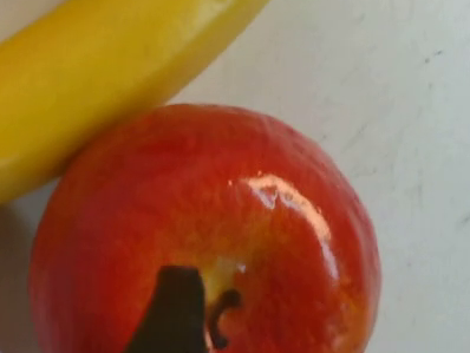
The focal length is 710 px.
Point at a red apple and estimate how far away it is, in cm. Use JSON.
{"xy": [217, 190], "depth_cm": 13.9}
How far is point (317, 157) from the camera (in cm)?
15.2
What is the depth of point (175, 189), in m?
0.139
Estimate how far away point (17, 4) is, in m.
0.205
